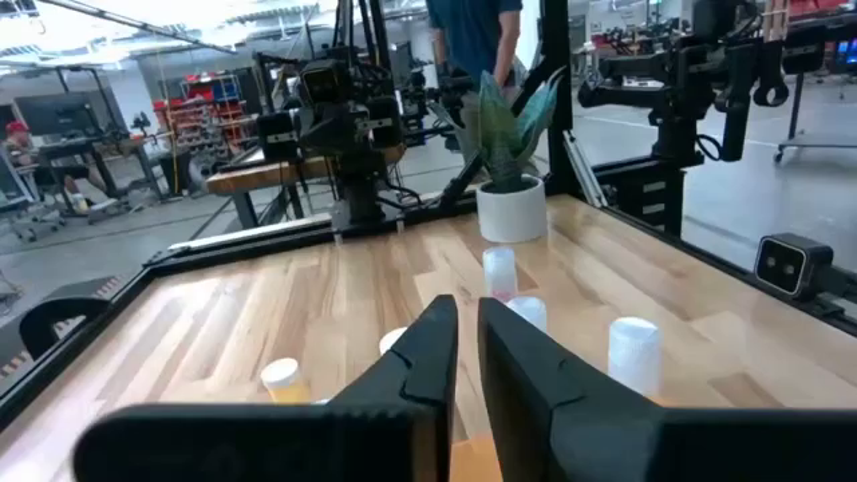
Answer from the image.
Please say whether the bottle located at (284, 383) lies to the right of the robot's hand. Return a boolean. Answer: False
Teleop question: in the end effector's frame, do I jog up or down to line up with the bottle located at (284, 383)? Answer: Down
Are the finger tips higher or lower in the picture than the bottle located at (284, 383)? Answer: Higher
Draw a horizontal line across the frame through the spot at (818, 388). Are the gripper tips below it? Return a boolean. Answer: False
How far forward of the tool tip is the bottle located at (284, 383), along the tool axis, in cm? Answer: Around 15.9 cm
